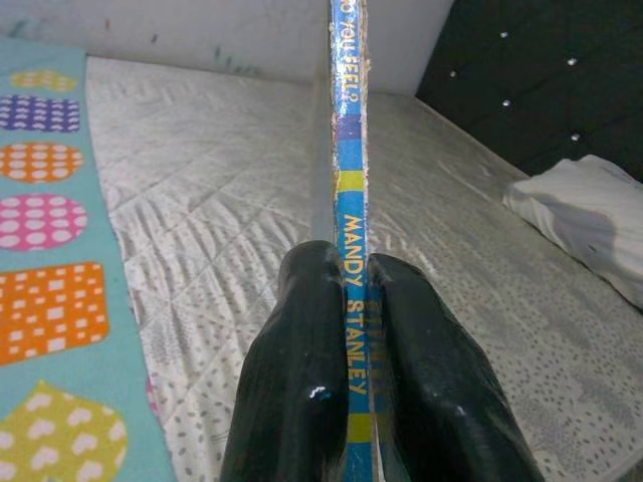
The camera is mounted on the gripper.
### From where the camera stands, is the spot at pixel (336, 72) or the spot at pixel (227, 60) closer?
spot at pixel (336, 72)

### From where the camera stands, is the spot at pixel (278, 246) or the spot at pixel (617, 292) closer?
spot at pixel (278, 246)

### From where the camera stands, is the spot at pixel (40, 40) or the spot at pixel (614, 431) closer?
spot at pixel (614, 431)

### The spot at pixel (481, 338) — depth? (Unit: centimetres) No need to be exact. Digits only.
64

